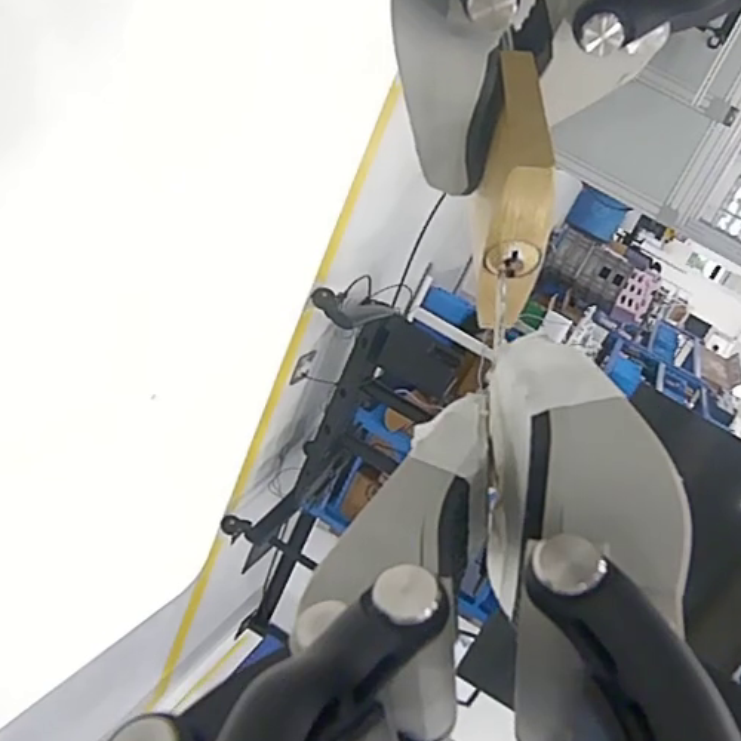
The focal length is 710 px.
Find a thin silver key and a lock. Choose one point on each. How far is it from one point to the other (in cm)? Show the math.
Thin silver key: pixel (504, 308), depth: about 14.4 cm
Lock: pixel (520, 199), depth: about 12.7 cm
Difference across the image: about 1.8 cm
Depth difference = 14.4 - 12.7 = 1.7 cm
Straight-line distance = sqrt(difference across the image^2 + depth difference^2) = sqrt(1.8^2 + 1.7^2) = 2.5 cm
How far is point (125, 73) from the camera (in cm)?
28.7
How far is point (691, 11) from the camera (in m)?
0.116
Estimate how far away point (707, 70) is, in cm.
268.6
